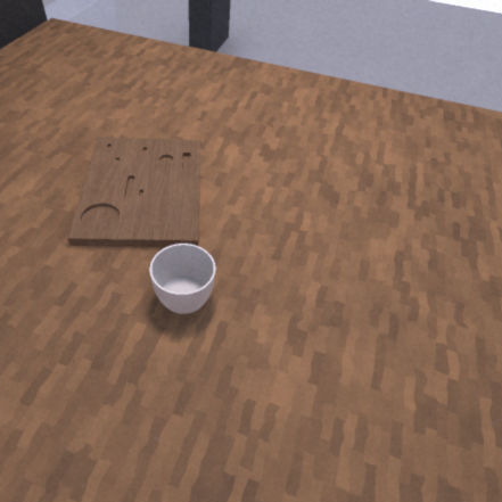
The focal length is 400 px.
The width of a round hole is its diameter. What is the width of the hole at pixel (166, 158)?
1.7 centimetres.

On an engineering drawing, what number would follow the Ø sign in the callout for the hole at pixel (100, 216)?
4.2 centimetres.

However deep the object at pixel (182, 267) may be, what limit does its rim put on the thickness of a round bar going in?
5.6 centimetres.

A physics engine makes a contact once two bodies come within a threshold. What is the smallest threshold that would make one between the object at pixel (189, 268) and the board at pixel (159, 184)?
3.6 centimetres.

